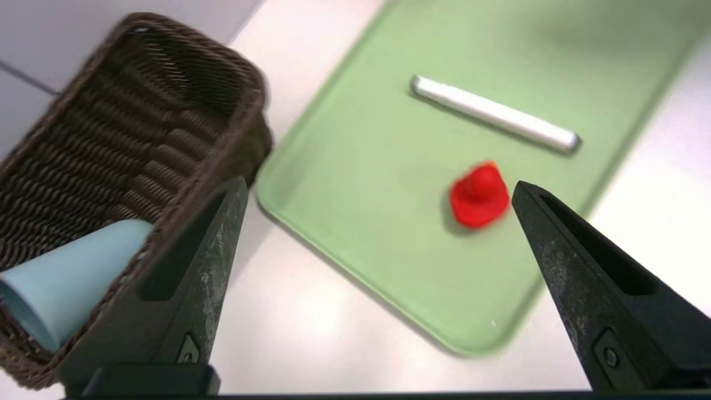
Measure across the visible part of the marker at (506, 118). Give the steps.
Actual span ≈ 15.2 cm
Edge pixels: (410, 82), (579, 146)
Span in pixels = √((579 − 410)² + (146 − 82)²) = 181 px
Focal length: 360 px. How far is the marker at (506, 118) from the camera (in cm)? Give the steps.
Depth = focal length × actual span ÷ span in pixels = 360 × 15.2 ÷ 181 = 30.2 cm
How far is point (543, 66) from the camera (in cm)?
31.5
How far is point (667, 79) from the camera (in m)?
0.28
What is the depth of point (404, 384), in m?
0.28
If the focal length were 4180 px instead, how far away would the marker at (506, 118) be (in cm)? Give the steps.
Depth = focal length × actual span ÷ span in pixels = 4180 × 15.2 ÷ 181 = 351.0 cm
